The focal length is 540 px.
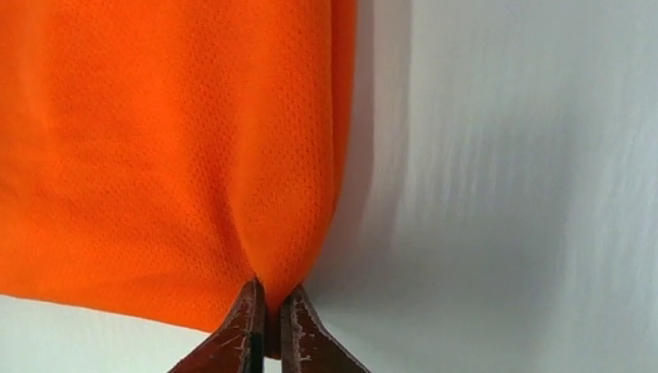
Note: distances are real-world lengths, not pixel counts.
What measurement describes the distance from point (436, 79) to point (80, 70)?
0.327 ft

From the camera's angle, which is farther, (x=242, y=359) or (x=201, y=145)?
(x=201, y=145)

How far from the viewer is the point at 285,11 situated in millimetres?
122

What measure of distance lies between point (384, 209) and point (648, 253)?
0.179ft

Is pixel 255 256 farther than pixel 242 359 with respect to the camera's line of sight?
Yes

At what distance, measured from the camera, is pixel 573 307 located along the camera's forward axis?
11.8 centimetres

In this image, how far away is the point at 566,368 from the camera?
12.1 centimetres

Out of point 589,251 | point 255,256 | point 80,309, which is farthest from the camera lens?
point 80,309

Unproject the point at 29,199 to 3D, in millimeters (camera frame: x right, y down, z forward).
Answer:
(-100, 4, 174)

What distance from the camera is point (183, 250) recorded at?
152 mm

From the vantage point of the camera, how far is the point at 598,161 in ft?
0.363

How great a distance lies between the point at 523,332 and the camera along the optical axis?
123 mm

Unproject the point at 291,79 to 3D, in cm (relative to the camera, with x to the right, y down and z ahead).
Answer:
(-0.9, -2.4, 12.4)

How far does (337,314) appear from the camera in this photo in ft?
0.471

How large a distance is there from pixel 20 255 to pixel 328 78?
0.133 meters

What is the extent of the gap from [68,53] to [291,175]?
0.256 ft

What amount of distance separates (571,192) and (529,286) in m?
0.023

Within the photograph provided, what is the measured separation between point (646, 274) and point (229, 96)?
99 mm

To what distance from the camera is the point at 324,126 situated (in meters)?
0.125

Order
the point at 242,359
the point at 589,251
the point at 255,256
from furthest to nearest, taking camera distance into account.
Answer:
1. the point at 255,256
2. the point at 589,251
3. the point at 242,359

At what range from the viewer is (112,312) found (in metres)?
0.174

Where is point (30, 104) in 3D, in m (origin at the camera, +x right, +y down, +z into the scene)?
(-0.093, -0.025, 0.164)

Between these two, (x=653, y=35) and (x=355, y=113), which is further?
(x=355, y=113)
